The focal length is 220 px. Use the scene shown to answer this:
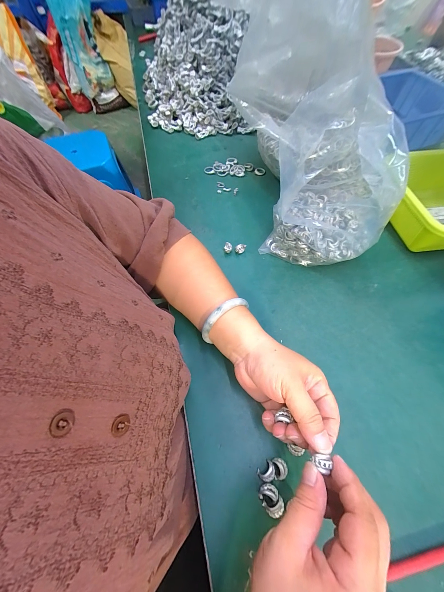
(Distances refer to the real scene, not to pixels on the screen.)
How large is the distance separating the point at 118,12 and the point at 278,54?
2.117 meters

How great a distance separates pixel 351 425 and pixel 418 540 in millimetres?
99

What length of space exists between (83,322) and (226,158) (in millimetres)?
483

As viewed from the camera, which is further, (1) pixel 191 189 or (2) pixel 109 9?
(2) pixel 109 9

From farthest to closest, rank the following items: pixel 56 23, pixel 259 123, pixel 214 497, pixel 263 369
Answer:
pixel 56 23
pixel 259 123
pixel 214 497
pixel 263 369

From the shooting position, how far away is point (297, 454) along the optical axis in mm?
235

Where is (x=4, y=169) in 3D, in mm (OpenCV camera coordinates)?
(-133, -78, 138)

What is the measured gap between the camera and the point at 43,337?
14.1cm

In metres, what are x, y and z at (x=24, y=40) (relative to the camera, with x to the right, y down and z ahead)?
(-1.378, -1.794, 1.558)

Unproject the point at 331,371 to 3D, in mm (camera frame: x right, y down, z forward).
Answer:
(142, 97, 284)

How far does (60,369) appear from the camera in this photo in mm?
143

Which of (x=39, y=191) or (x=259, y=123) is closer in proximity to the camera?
(x=39, y=191)

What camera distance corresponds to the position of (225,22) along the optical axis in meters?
0.461

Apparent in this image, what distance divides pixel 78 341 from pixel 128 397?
0.178 feet

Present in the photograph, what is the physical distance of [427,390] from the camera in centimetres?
27.0

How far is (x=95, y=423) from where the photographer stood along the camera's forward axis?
150 mm

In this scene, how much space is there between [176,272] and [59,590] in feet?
0.769

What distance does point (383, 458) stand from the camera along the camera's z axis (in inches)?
9.46

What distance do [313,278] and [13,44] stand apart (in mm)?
2485

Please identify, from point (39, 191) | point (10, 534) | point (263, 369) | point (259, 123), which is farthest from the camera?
point (259, 123)

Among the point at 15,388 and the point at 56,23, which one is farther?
the point at 56,23

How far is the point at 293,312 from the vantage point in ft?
1.060

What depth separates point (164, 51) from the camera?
0.561 meters
